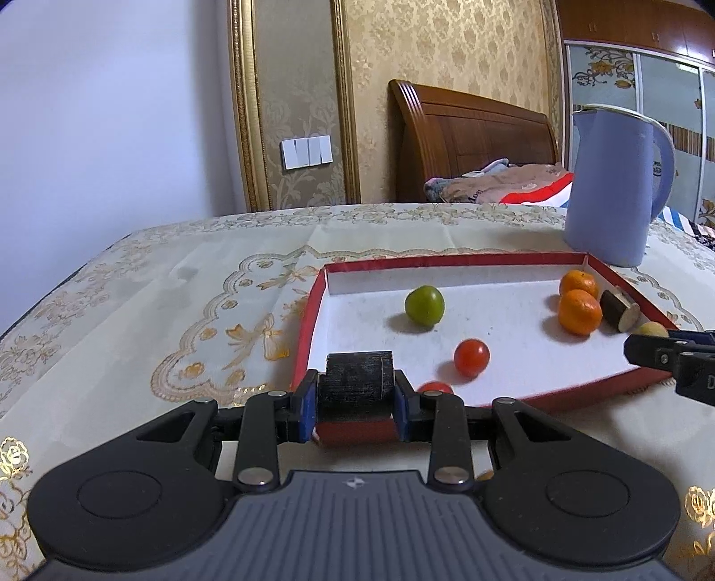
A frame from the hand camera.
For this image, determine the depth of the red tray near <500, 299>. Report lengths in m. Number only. 0.314
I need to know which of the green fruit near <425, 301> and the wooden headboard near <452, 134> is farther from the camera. wooden headboard
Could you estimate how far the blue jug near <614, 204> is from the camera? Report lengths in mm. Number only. 355
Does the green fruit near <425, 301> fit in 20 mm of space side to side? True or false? False
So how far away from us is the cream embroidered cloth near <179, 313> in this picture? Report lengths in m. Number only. 0.330
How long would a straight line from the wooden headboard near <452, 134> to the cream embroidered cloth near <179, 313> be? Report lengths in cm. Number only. 133.6
